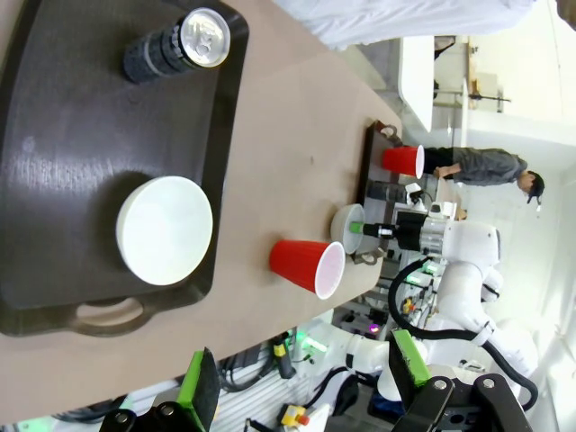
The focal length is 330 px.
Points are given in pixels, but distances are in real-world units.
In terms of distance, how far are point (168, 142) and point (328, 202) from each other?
22.14 inches

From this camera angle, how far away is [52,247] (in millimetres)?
278

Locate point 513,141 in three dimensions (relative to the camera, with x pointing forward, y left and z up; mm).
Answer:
(4028, -3580, 1252)

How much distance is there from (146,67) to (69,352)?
33.1cm

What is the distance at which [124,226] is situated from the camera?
290 mm

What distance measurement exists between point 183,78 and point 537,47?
5661 millimetres

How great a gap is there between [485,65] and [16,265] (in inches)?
223.41

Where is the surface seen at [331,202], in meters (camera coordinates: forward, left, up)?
(0.897, -0.141, 0.056)

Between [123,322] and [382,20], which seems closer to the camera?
[123,322]

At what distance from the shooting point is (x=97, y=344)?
348 millimetres

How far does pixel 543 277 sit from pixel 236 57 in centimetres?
551.6

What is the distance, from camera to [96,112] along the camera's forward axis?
0.290 metres

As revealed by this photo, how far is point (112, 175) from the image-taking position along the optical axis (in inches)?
12.89

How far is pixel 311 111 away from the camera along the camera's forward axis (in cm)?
70.5

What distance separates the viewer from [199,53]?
0.838 ft

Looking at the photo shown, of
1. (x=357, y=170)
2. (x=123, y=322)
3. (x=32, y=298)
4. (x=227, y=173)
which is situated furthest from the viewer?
(x=357, y=170)

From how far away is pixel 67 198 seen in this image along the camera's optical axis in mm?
285

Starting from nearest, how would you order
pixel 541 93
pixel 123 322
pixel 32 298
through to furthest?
1. pixel 32 298
2. pixel 123 322
3. pixel 541 93

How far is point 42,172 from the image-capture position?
25.4 cm

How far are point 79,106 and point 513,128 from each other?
5405mm

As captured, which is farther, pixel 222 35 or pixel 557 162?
pixel 557 162

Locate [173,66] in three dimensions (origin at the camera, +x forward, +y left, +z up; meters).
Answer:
(0.266, 0.099, 0.144)

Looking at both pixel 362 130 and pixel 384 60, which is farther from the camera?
pixel 384 60
